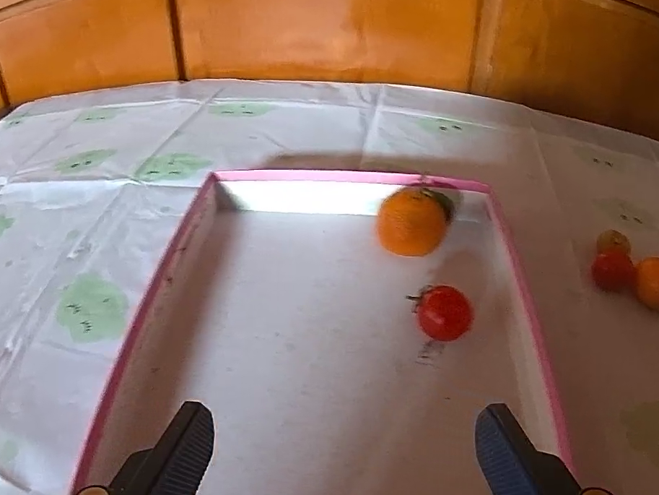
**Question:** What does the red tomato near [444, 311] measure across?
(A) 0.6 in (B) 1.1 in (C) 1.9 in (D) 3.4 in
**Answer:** B

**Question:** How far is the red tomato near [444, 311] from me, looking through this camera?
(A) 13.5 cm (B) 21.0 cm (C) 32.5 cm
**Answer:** B

